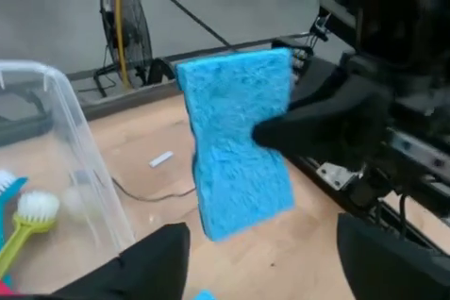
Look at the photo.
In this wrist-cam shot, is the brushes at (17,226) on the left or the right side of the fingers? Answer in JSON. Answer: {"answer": "left"}
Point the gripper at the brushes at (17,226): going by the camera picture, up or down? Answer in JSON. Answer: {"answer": "down"}
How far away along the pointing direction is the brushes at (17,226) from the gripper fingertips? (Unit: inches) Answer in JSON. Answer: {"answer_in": 6.5}
